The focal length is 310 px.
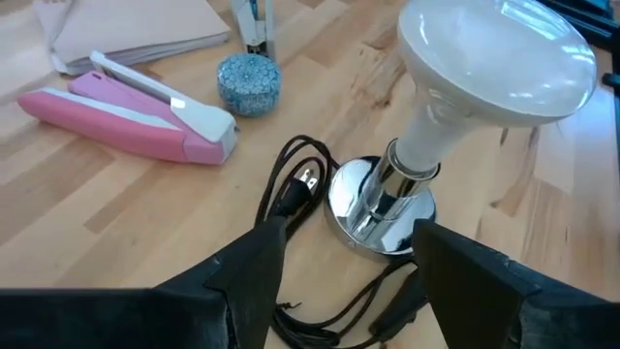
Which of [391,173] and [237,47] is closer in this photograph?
[391,173]

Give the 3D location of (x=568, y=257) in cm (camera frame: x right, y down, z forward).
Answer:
(24.1, 7.5, 29.3)

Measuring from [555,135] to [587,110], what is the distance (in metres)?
0.098

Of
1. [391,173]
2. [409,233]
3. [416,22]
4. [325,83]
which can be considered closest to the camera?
[416,22]

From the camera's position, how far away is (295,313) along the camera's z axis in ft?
0.742

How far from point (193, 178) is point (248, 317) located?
0.224m

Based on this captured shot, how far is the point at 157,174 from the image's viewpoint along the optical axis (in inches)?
10.61

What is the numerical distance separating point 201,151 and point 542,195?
13.68 inches

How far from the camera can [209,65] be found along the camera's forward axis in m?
0.357

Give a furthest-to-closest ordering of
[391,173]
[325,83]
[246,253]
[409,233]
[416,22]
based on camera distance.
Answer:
1. [325,83]
2. [409,233]
3. [391,173]
4. [416,22]
5. [246,253]

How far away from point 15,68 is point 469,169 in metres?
0.474

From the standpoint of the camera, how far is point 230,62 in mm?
304

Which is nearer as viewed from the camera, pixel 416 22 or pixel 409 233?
pixel 416 22

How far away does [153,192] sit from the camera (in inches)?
10.20

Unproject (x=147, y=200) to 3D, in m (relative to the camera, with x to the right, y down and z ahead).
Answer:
(-0.135, 0.018, 0.255)

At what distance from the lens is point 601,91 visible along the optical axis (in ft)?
1.552

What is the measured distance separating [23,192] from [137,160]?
8.0cm

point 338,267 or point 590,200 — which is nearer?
point 338,267

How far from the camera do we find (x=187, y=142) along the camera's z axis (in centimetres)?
25.8

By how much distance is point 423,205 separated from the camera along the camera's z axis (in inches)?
10.95

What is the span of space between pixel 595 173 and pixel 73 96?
551mm

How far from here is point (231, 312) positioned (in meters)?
0.060

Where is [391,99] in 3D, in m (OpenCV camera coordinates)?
(0.095, -0.094, 0.376)
